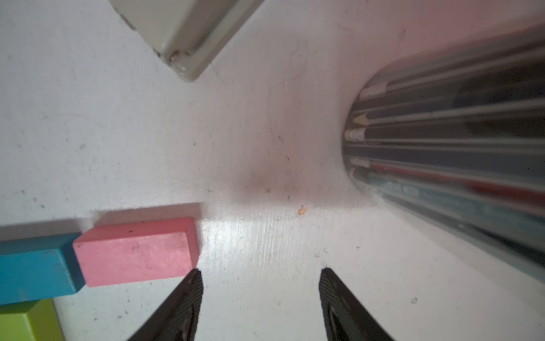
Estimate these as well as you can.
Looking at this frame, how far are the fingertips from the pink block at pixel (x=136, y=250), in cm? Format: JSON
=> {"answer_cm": 7.3}
